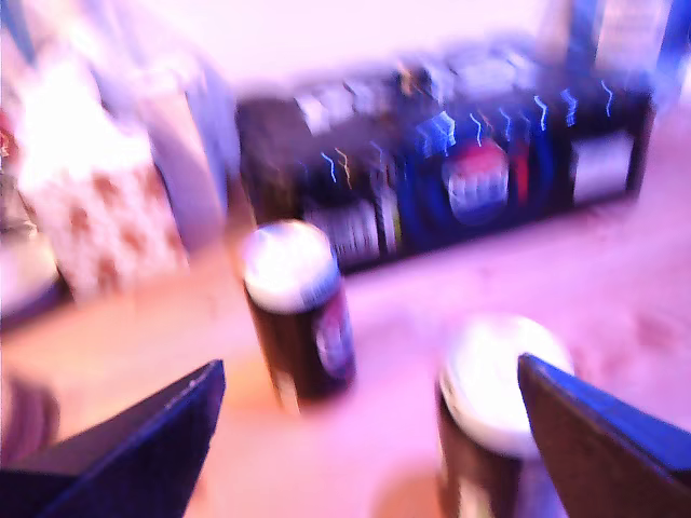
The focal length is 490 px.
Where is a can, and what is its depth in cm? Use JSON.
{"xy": [292, 275], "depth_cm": 29.2}
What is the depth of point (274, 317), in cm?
29.6
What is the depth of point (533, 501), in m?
0.220
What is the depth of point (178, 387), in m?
0.112
